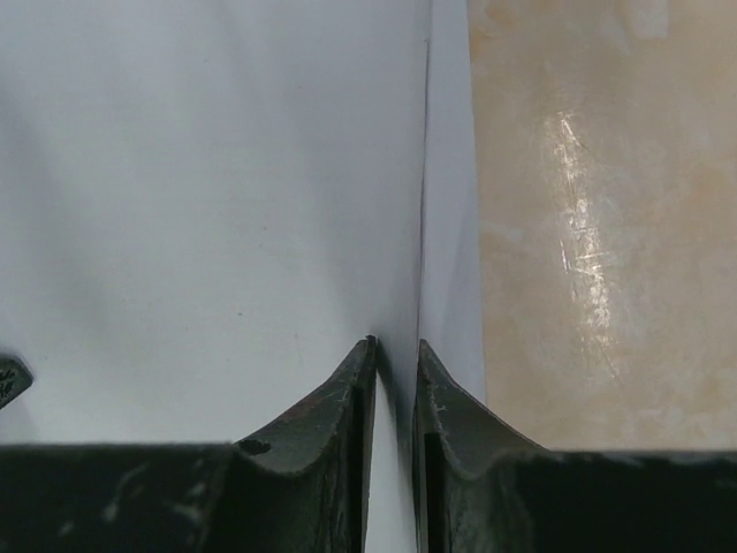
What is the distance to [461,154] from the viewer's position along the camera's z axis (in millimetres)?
178

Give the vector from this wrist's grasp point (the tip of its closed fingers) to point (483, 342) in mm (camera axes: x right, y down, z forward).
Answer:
(39, 5, 49)

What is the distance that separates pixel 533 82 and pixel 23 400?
8.97 inches

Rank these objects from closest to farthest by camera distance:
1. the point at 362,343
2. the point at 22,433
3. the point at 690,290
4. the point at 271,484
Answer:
the point at 271,484
the point at 362,343
the point at 690,290
the point at 22,433

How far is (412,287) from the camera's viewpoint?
0.18 meters

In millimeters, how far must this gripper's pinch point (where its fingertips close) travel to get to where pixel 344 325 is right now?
41

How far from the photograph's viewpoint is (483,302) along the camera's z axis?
194mm

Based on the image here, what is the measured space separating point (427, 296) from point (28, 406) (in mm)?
162

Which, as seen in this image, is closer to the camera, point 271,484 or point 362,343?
point 271,484

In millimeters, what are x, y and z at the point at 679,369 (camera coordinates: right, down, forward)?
(124, 37, 188)

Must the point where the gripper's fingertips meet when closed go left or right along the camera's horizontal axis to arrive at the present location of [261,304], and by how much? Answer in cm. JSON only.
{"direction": "left", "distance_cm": 4.7}

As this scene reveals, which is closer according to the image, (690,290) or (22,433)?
(690,290)

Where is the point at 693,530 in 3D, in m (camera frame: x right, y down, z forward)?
(0.020, 0.016, 0.029)

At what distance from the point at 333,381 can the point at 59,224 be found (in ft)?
0.45

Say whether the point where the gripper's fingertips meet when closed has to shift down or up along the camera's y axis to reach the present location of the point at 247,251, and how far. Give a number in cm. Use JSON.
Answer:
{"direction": "up", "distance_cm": 3.0}

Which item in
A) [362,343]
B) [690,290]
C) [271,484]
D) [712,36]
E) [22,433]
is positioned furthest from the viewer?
[22,433]

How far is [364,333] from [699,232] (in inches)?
5.12

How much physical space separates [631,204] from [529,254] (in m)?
0.04

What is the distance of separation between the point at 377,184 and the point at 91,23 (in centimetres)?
11.1

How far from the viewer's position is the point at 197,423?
202 mm

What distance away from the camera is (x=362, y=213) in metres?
0.18

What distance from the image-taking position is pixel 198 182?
7.13 inches

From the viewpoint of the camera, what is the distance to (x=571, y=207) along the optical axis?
0.591ft

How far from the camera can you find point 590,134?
17.3 cm

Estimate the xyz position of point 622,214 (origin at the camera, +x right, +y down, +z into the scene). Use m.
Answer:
(0.094, -0.023, 0.178)

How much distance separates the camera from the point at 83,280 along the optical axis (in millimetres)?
192
